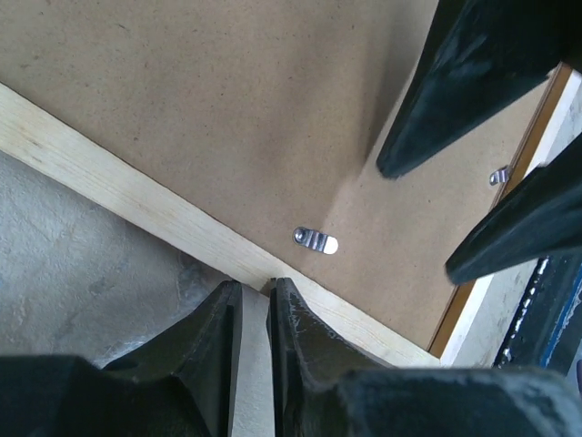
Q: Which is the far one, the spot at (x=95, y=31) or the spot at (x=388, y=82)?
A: spot at (x=388, y=82)
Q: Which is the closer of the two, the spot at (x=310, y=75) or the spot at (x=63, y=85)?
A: spot at (x=63, y=85)
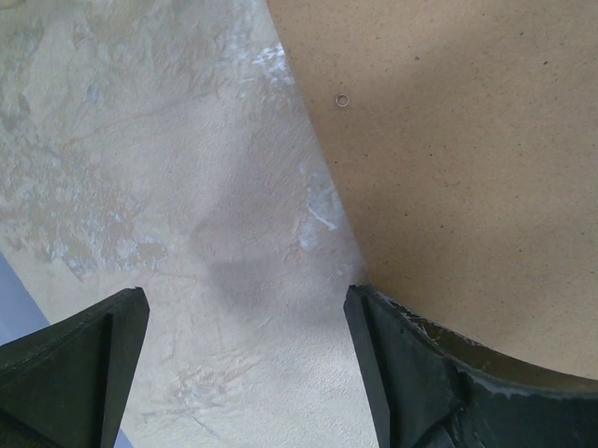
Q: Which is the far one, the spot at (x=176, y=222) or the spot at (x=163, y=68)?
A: spot at (x=176, y=222)
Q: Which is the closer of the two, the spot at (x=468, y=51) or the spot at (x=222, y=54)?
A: spot at (x=468, y=51)
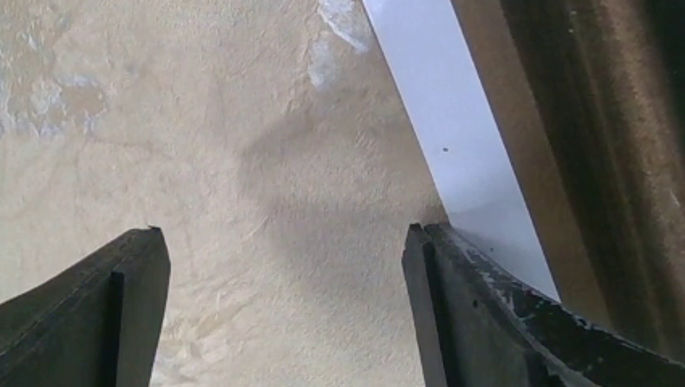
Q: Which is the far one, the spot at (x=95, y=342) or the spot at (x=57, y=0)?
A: spot at (x=57, y=0)
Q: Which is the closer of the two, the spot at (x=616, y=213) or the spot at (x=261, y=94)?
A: spot at (x=616, y=213)
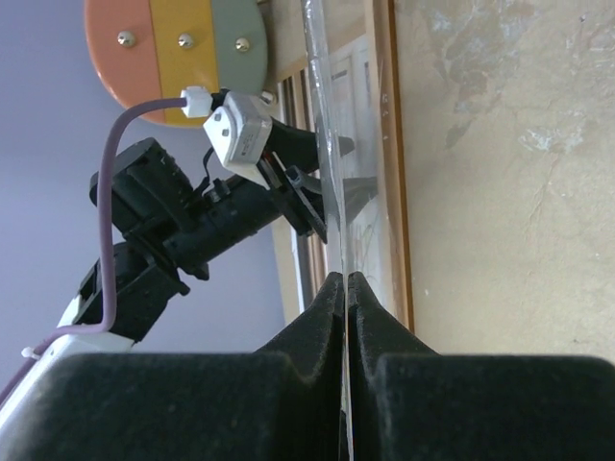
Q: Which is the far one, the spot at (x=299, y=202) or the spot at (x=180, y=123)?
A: spot at (x=180, y=123)
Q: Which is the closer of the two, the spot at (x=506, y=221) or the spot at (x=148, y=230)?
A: spot at (x=506, y=221)
